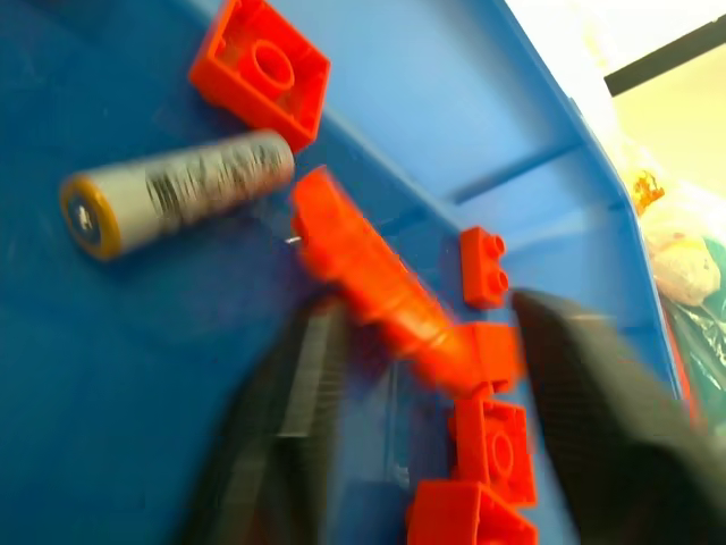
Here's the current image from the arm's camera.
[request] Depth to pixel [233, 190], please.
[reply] Approx. 10.2 centimetres.
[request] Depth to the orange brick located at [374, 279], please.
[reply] Approx. 10.6 centimetres.
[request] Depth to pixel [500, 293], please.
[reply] Approx. 19.7 centimetres.
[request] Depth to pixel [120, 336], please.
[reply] Approx. 8.2 centimetres.
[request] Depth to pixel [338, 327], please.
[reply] Approx. 9.4 centimetres.
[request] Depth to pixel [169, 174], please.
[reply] Approx. 9.0 centimetres.
